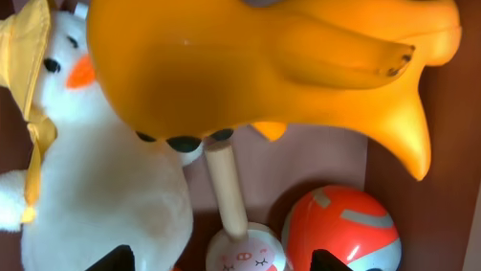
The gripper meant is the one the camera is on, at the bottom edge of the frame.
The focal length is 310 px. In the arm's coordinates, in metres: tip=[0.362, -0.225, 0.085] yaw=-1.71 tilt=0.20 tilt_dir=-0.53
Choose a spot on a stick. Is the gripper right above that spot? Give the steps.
Stick: pixel (227, 190)
Spot straight below the gripper: (210, 170)
Error right in the picture ≈ 0.009 m
Error up in the picture ≈ -0.011 m
Picture right, in the arm's axes = (cos(yaw), sin(yaw)) = (cos(-1.71), sin(-1.71)) = (-0.139, -0.990)
Picture up, in the arm's axes = (-sin(yaw), cos(yaw)) = (0.990, -0.139)
Move = error right × picture right + error up × picture up = 0.009 × (-0.139, -0.990) + (-0.011) × (0.990, -0.139) = (-0.012, -0.007) m
Target = tip + move = (0.362, -0.225) + (-0.012, -0.007) = (0.350, -0.232) m
Length of the move = √((-0.012)² + (-0.007)²) = 0.014 m
Lined up (within 0.02 m)? 0.014 < 0.02, so yes
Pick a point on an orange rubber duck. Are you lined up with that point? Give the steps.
Orange rubber duck: pixel (232, 55)
Spot straight below the gripper: (210, 170)
Error right in the picture ≈ 0.005 m
Error up in the picture ≈ 0.061 m
Picture right, in the arm's axes = (cos(yaw), sin(yaw)) = (cos(-1.71), sin(-1.71)) = (-0.139, -0.990)
Picture up, in the arm's axes = (-sin(yaw), cos(yaw)) = (0.990, -0.139)
Move = error right × picture right + error up × picture up = 0.005 × (-0.139, -0.990) + 0.061 × (0.990, -0.139) = (0.060, -0.013) m
Target = tip + move = (0.362, -0.225) + (0.060, -0.013) = (0.422, -0.238) m
Length of the move = √(0.060² + (-0.013)²) = 0.061 m
Lined up (within 0.02 m)? 0.061 ≥ 0.02, so no
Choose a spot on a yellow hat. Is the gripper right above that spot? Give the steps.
Yellow hat: pixel (16, 51)
Spot straight below the gripper: (210, 170)
Error right in the picture ≈ -0.075 m
Error up in the picture ≈ 0.062 m
Picture right, in the arm's axes = (cos(yaw), sin(yaw)) = (cos(-1.71), sin(-1.71)) = (-0.139, -0.990)
Picture up, in the arm's axes = (-sin(yaw), cos(yaw)) = (0.990, -0.139)
Move = error right × picture right + error up × picture up = -0.075 × (-0.139, -0.990) + 0.062 × (0.990, -0.139) = (0.072, 0.066) m
Target = tip + move = (0.362, -0.225) + (0.072, 0.066) = (0.434, -0.159) m
Length of the move = √(0.072² + 0.066²) = 0.098 m
Lined up (within 0.02 m)? 0.098 ≥ 0.02, so no
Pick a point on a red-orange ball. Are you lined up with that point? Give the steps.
Red-orange ball: pixel (343, 231)
Spot straight below the gripper: (210, 170)
Error right in the picture ≈ 0.061 m
Error up in the picture ≈ -0.017 m
Picture right, in the arm's axes = (cos(yaw), sin(yaw)) = (cos(-1.71), sin(-1.71)) = (-0.139, -0.990)
Picture up, in the arm's axes = (-sin(yaw), cos(yaw)) = (0.990, -0.139)
Move = error right × picture right + error up × picture up = 0.061 × (-0.139, -0.990) + (-0.017) × (0.990, -0.139) = (-0.025, -0.058) m
Target = tip + move = (0.362, -0.225) + (-0.025, -0.058) = (0.337, -0.283) m
Length of the move = √((-0.025)² + (-0.058)²) = 0.063 m
Lined up (within 0.02 m)? 0.063 ≥ 0.02, so no
